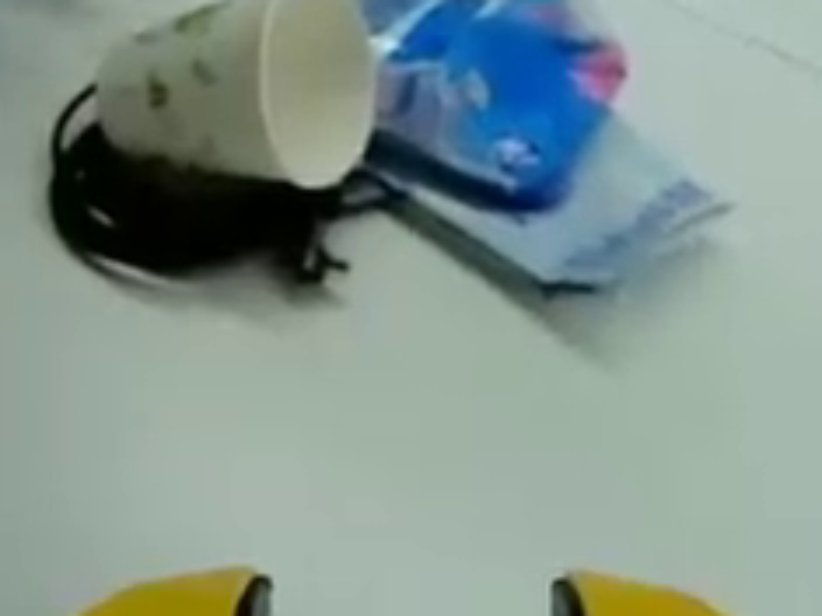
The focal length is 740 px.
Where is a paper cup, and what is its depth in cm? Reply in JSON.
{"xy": [253, 85], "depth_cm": 21.2}
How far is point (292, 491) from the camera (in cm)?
19.5
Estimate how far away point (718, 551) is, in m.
0.197
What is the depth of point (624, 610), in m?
0.090
